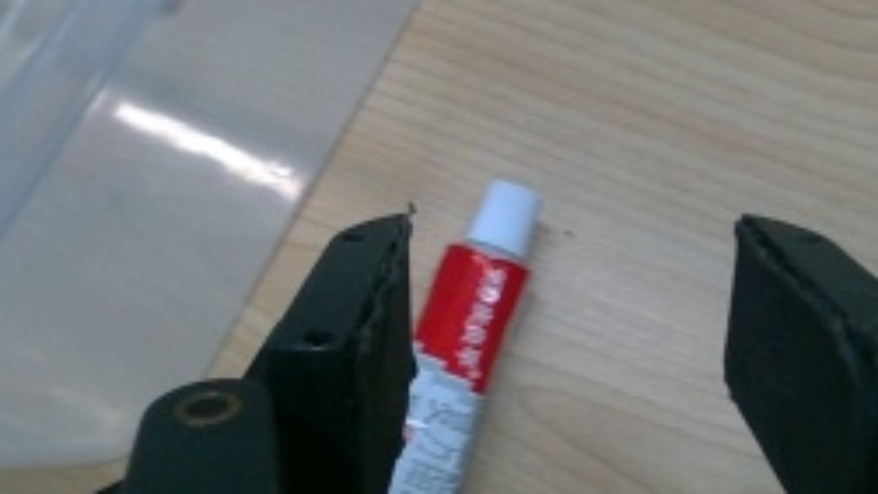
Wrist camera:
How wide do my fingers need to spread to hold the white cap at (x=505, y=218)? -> About 13 mm.
